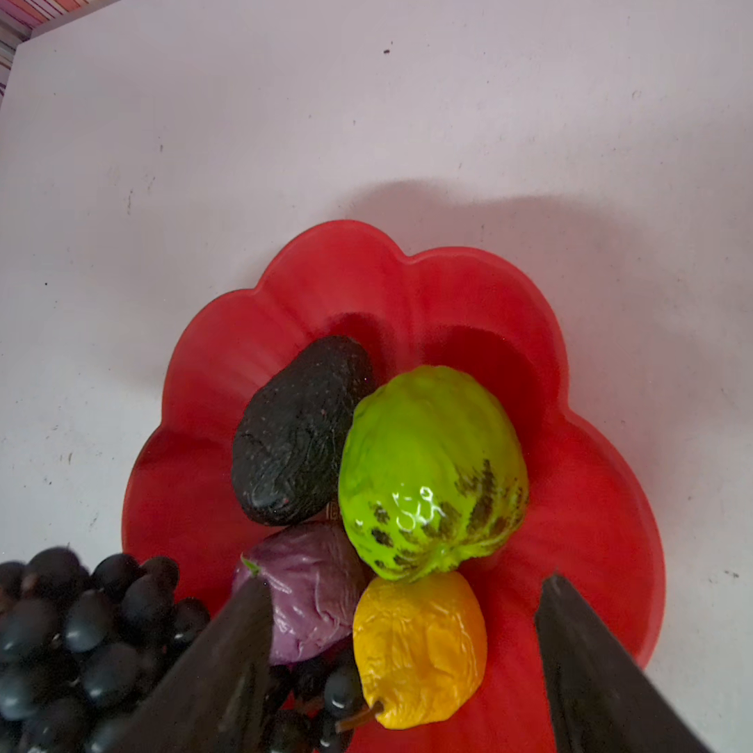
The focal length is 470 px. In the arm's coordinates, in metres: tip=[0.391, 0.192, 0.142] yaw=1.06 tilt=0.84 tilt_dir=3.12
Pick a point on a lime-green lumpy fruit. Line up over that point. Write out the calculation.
Lime-green lumpy fruit: pixel (432, 478)
Spot straight below the gripper: (512, 540)
Offset right in the picture ~ -0.015 m
Offset up in the picture ~ 0.021 m
Picture right, in the arm's axes = (cos(yaw), sin(yaw)) = (cos(1.06), sin(1.06)) = (0.489, 0.872)
Picture up, in the arm's axes = (-sin(yaw), cos(yaw)) = (-0.872, 0.489)
Move = offset right * picture right + offset up * picture up = -0.015 * (0.489, 0.872) + 0.021 * (-0.872, 0.489) = (-0.026, -0.003) m
New position = tip + move = (0.391, 0.192) + (-0.026, -0.003) = (0.365, 0.189) m
Length of the move = sqrt((-0.026)**2 + (-0.003)**2) = 0.026 m
Lined up before the move (within 0.02 m)? 0.026 >= 0.02, so no
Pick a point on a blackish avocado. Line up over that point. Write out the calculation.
Blackish avocado: pixel (293, 428)
Spot straight below the gripper: (512, 540)
Offset right in the picture ~ -0.091 m
Offset up in the picture ~ 0.040 m
Picture right, in the arm's axes = (cos(yaw), sin(yaw)) = (cos(1.06), sin(1.06)) = (0.489, 0.872)
Picture up, in the arm's axes = (-sin(yaw), cos(yaw)) = (-0.872, 0.489)
Move = offset right * picture right + offset up * picture up = -0.091 * (0.489, 0.872) + 0.040 * (-0.872, 0.489) = (-0.079, -0.060) m
New position = tip + move = (0.391, 0.192) + (-0.079, -0.060) = (0.312, 0.132) m
Length of the move = sqrt((-0.079)**2 + (-0.060)**2) = 0.099 m
Lined up before the move (within 0.02 m)? 0.099 >= 0.02, so no
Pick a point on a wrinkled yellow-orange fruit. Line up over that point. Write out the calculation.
Wrinkled yellow-orange fruit: pixel (418, 628)
Spot straight below the gripper: (512, 540)
Offset right in the picture ~ -0.037 m
Offset up in the picture ~ -0.031 m
Picture right, in the arm's axes = (cos(yaw), sin(yaw)) = (cos(1.06), sin(1.06)) = (0.489, 0.872)
Picture up, in the arm's axes = (-sin(yaw), cos(yaw)) = (-0.872, 0.489)
Move = offset right * picture right + offset up * picture up = -0.037 * (0.489, 0.872) + (-0.031) * (-0.872, 0.489) = (0.009, -0.047) m
New position = tip + move = (0.391, 0.192) + (0.009, -0.047) = (0.400, 0.145) m
Length of the move = sqrt(0.009**2 + (-0.047)**2) = 0.048 m
Lined up before the move (within 0.02 m)? 0.048 >= 0.02, so no
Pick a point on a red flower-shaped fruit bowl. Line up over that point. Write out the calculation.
Red flower-shaped fruit bowl: pixel (446, 306)
Spot straight below the gripper: (512, 540)
Offset right in the picture ~ -0.026 m
Offset up in the picture ~ 0.089 m
Picture right, in the arm's axes = (cos(yaw), sin(yaw)) = (cos(1.06), sin(1.06)) = (0.489, 0.872)
Picture up, in the arm's axes = (-sin(yaw), cos(yaw)) = (-0.872, 0.489)
Move = offset right * picture right + offset up * picture up = -0.026 * (0.489, 0.872) + 0.089 * (-0.872, 0.489) = (-0.090, 0.021) m
New position = tip + move = (0.391, 0.192) + (-0.090, 0.021) = (0.301, 0.213) m
Length of the move = sqrt((-0.090)**2 + 0.021**2) = 0.092 m
Lined up before the move (within 0.02 m)? 0.092 >= 0.02, so no
